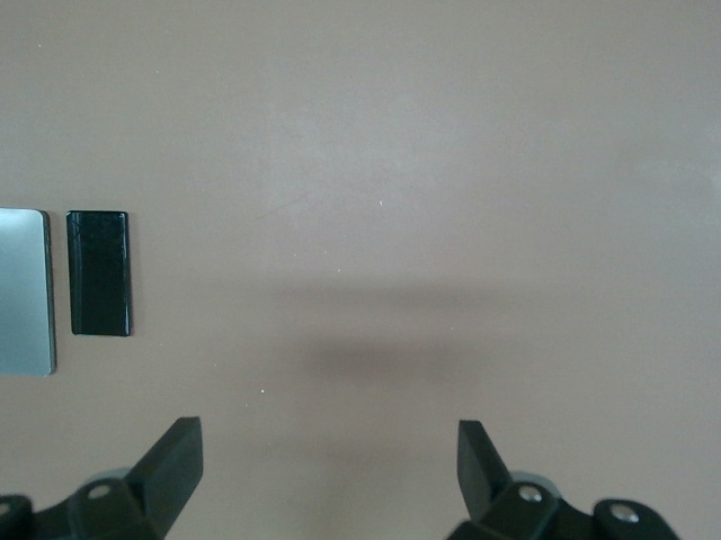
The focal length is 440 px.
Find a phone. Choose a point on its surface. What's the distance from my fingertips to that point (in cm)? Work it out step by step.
Where the fingertips would meet: at (334, 430), depth ≈ 16.4 cm
Phone: at (98, 248), depth ≈ 53.5 cm
Forward = object depth - fingertip depth = 53.5 - 16.4 = 37.1 cm
Right of the fingertips ≈ -31.7 cm
Down from the fingertips ≈ -8.9 cm
Straight-line distance = √(forward² + right² + down²) = √(37.1² + (-31.7)² + (-8.9)²) = 49.6 cm
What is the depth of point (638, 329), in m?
0.551
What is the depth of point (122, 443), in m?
0.572
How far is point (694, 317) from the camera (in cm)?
54.9
